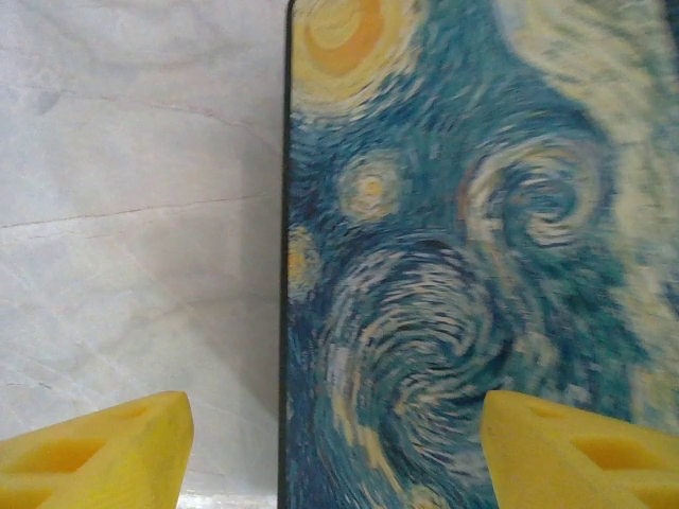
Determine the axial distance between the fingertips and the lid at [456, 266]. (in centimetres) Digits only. 3.1
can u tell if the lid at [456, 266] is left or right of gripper right
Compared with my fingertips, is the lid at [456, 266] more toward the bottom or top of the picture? top
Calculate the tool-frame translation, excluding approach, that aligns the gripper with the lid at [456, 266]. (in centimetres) right: 3.2, up: 2.1
